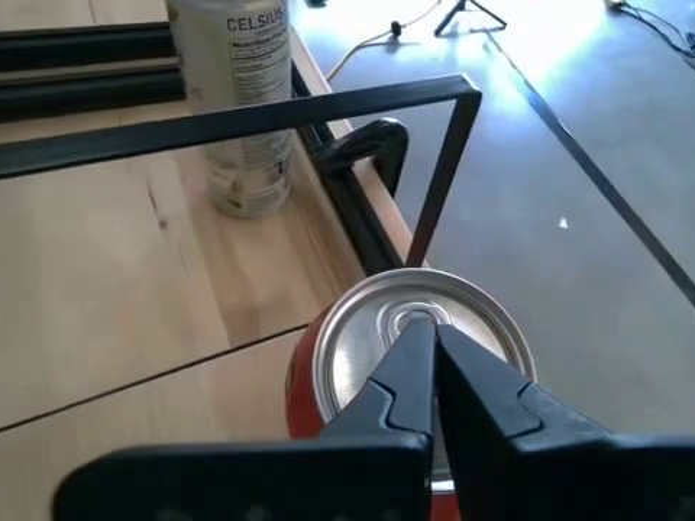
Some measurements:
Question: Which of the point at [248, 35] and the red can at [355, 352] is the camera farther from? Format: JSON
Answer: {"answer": "point at [248, 35]"}

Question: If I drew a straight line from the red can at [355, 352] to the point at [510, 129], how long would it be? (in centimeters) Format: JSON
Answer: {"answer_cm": 182.1}

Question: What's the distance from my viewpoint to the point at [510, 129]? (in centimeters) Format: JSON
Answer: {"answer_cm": 175.1}

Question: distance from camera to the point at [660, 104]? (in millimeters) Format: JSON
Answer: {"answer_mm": 1977}

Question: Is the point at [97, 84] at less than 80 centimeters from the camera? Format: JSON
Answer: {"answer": true}

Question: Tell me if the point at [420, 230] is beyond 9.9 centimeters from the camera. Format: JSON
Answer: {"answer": true}

